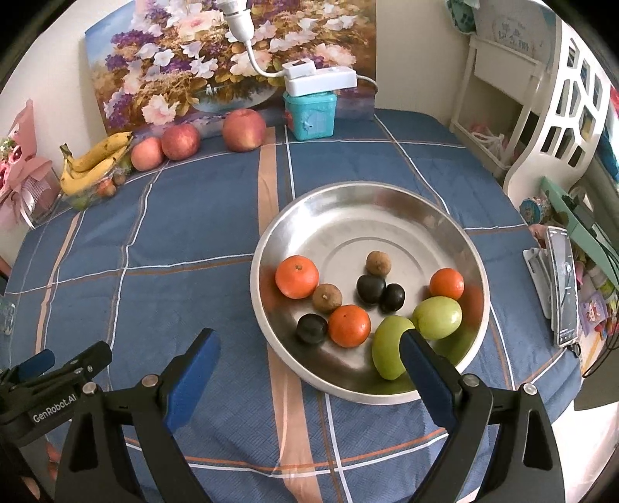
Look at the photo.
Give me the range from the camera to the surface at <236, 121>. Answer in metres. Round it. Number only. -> 0.33
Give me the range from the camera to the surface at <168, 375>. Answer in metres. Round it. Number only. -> 0.07
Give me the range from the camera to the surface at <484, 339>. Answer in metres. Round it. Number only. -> 0.20
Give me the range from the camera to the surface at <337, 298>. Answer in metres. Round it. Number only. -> 0.21
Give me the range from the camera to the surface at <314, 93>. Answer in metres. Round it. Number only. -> 0.33
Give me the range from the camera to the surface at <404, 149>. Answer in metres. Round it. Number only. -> 0.38
